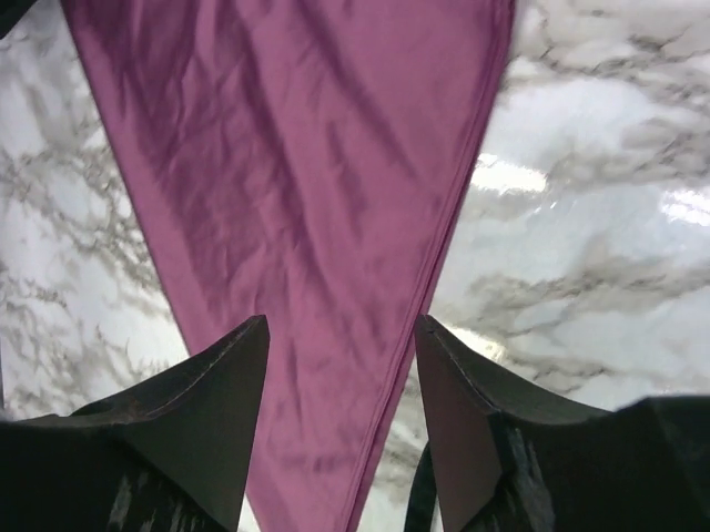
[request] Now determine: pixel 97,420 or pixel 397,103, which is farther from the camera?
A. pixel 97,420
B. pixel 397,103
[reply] B. pixel 397,103
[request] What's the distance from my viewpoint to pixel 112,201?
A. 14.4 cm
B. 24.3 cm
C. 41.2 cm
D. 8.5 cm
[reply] C. 41.2 cm
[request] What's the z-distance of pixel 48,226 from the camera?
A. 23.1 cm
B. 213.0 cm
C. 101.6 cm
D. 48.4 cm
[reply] D. 48.4 cm
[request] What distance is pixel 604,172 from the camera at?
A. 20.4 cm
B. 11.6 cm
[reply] A. 20.4 cm
